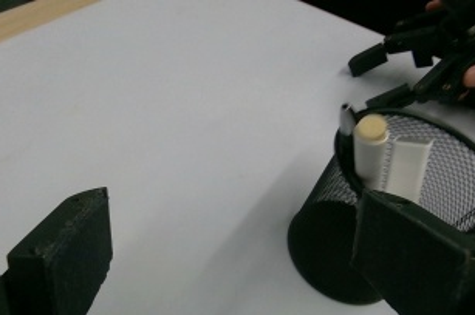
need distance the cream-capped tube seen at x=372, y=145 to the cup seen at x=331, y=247 about 0.095 m
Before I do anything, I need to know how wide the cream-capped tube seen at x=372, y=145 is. about 0.011 m
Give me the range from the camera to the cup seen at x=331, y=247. about 0.217 m
